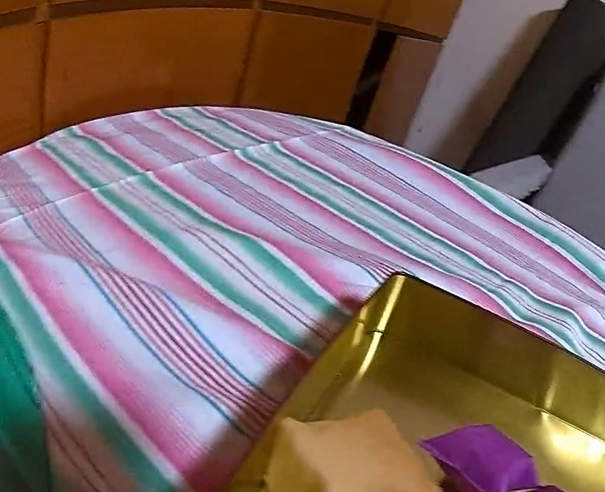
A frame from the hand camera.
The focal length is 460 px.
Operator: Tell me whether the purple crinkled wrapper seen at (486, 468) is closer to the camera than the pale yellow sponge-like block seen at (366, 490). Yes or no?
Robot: no
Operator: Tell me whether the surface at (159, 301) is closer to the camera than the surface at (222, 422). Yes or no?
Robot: no
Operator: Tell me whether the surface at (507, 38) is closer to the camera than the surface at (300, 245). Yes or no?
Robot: no
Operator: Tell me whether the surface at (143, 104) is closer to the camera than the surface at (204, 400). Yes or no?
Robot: no
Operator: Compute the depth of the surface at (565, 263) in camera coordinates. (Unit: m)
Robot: Roughly 0.460 m from the viewpoint.
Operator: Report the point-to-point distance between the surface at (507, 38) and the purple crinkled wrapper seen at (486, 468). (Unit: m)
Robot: It comes to 1.333 m.
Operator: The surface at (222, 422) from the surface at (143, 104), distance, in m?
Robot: Roughly 0.606 m in a straight line.
